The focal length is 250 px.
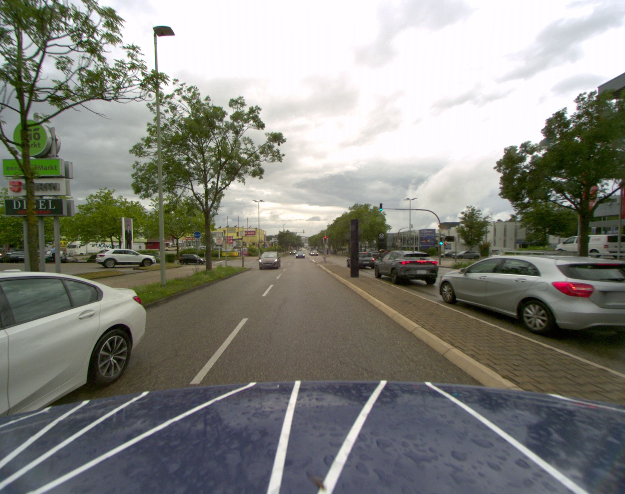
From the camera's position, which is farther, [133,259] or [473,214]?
[473,214]

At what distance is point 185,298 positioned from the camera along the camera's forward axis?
9359mm

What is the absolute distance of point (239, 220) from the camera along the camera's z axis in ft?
183

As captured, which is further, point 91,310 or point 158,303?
point 158,303

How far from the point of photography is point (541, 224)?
5518cm

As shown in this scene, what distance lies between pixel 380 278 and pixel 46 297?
13.3 metres

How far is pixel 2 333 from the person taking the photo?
6.42ft

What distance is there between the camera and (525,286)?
5.04m

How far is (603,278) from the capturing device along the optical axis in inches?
168

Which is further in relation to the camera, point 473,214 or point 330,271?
point 473,214

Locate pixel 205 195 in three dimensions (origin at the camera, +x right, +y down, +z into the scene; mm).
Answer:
(-6408, -3032, 14834)

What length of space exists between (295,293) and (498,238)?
68.4 meters

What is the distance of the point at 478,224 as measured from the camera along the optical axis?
68109 mm

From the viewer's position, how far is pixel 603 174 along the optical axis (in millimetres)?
12633

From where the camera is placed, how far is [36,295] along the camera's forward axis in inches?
95.4

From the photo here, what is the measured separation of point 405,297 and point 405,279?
273 centimetres

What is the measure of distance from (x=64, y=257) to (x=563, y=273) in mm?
37716

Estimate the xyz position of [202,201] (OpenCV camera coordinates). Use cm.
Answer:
(-801, -326, 1788)

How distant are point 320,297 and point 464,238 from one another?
196ft

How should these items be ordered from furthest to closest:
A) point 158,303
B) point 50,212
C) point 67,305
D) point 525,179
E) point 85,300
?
point 525,179, point 50,212, point 158,303, point 67,305, point 85,300

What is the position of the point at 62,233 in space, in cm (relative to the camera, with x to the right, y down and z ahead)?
(-3347, -174, 3192)

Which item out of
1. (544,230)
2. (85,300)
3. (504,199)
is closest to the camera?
(85,300)

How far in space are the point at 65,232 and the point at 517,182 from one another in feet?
158
